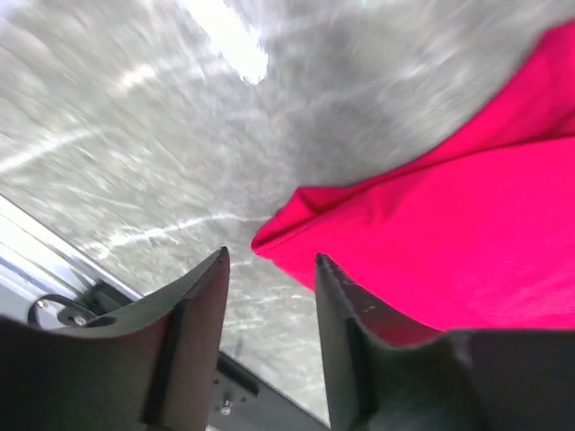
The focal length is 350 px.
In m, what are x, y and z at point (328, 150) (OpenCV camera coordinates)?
(0.024, -0.039, 0.202)

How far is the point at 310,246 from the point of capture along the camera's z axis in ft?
0.778

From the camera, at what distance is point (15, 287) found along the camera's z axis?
300mm

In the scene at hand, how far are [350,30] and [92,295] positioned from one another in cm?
27.4

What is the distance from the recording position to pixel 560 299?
24.8 cm

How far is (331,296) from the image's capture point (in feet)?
0.329

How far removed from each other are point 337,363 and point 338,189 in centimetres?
14.0

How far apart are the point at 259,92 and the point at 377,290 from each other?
0.163 m

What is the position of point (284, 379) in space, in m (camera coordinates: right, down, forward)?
(-0.002, 0.162, 0.352)

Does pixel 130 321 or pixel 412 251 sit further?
pixel 412 251

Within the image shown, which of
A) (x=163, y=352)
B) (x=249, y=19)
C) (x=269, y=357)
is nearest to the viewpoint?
(x=163, y=352)

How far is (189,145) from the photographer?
0.208 meters

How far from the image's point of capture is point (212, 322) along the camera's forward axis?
11.8cm

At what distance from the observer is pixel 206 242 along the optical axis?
0.253 meters

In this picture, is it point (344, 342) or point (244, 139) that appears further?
point (244, 139)

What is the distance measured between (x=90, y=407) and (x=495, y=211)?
225 millimetres

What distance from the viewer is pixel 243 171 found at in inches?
8.48
